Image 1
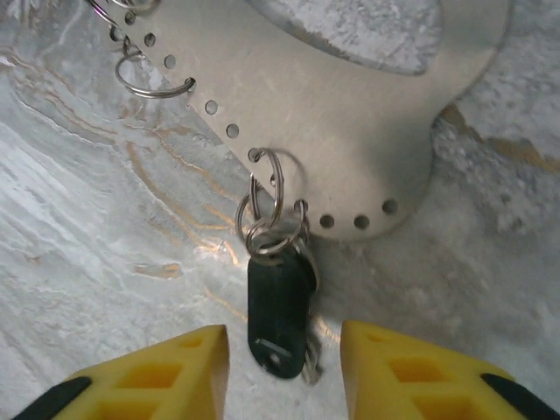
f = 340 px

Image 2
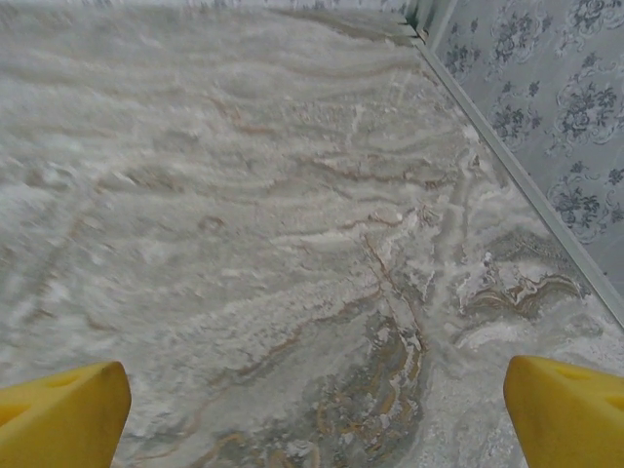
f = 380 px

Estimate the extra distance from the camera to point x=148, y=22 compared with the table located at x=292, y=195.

4in.

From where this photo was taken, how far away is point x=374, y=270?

9in.

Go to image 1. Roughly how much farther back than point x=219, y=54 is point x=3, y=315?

3in.

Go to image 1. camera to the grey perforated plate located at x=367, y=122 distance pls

4in.

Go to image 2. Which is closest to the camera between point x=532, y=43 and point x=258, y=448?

Point x=258, y=448.

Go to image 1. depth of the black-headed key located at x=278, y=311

4in.

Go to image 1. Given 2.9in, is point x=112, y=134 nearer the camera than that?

No.

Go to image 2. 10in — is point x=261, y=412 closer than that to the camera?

Yes.

